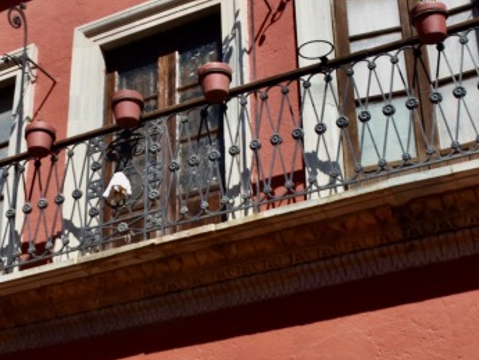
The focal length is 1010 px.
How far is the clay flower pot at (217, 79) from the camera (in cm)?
668.4
